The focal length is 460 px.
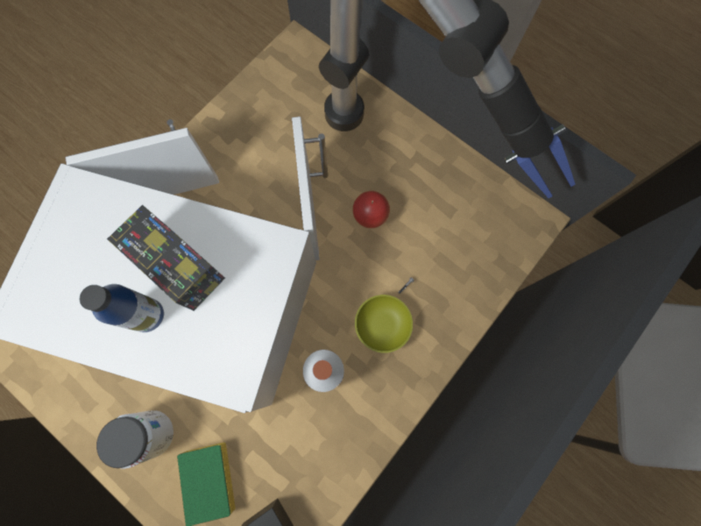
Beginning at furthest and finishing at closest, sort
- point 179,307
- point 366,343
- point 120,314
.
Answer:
point 366,343 → point 179,307 → point 120,314

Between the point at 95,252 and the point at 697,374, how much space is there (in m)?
1.486

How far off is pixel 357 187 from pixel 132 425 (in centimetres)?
57.3

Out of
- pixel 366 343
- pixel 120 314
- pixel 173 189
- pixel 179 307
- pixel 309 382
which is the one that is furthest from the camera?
pixel 173 189

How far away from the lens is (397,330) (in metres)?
0.853

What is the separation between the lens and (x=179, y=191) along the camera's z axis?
91.0 cm

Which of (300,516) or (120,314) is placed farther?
(300,516)

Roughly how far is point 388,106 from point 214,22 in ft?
4.947

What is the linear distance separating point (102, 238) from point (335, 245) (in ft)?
1.302

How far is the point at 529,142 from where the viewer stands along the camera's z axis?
669 millimetres

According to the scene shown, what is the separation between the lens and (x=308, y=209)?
71.3 centimetres

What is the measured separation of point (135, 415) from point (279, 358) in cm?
23.8

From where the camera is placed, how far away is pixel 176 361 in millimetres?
655

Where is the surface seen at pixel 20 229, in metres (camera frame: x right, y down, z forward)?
(-1.306, -0.134, 1.832)

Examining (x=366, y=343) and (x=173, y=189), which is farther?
(x=173, y=189)

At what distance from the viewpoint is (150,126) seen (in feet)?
6.393

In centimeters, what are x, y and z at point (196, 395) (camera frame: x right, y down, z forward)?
(-21.4, 18.5, 64.3)

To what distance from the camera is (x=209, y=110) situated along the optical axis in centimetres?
96.7

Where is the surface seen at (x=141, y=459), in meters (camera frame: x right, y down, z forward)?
(-0.319, 0.300, 0.707)

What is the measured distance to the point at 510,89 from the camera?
60.9 cm

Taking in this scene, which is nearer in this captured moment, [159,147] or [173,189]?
[159,147]

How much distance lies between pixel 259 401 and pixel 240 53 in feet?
5.903

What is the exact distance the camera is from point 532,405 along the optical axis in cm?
69.1
